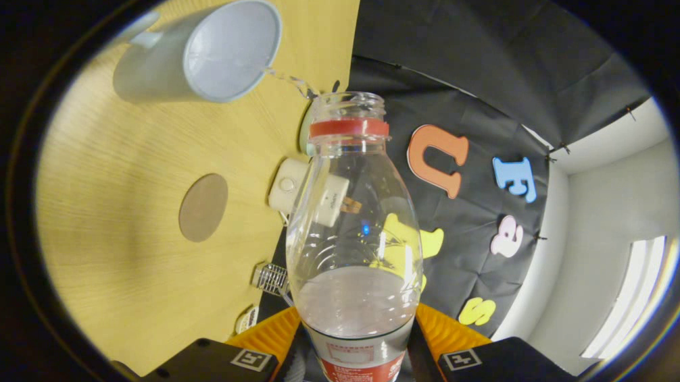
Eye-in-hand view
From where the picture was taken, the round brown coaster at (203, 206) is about 9.8 inches away.
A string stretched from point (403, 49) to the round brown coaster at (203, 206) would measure 41.1 inches.
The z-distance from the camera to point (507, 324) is 37.0 inches.
